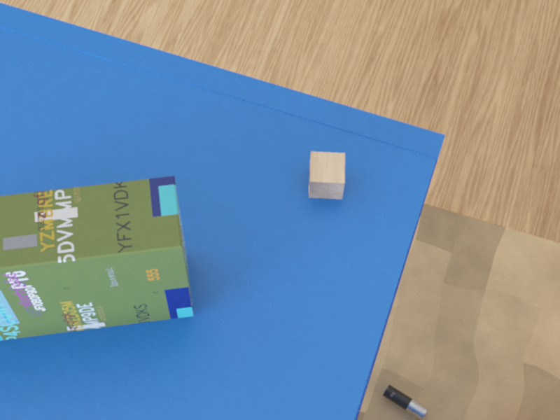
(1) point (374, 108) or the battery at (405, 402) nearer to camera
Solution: The battery at (405, 402).
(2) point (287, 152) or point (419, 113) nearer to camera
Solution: Point (287, 152).
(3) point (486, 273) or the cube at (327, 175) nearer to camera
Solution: The cube at (327, 175).
